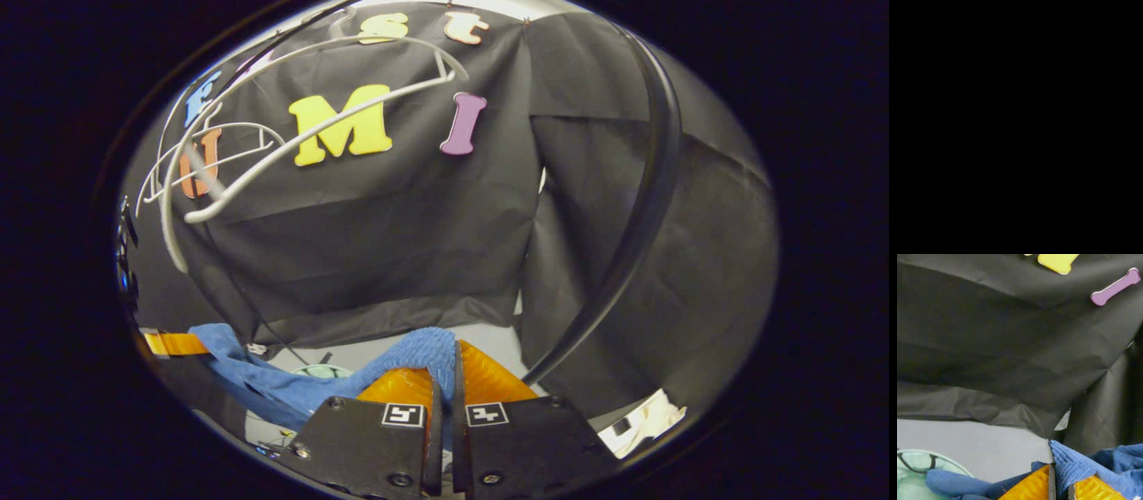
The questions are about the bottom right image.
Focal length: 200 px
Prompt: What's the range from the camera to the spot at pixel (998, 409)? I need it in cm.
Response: It's roughly 119.5 centimetres from the lens.

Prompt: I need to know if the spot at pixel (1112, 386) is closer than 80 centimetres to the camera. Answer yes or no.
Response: no

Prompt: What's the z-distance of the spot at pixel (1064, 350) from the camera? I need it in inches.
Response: Roughly 34.1 inches.

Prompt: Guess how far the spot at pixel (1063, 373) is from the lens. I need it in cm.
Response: 97.4 centimetres from the camera.

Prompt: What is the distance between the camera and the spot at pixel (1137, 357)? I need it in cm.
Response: Roughly 83.8 centimetres from the viewpoint.

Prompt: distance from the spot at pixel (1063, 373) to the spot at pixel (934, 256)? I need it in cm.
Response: Close to 82.1 centimetres.

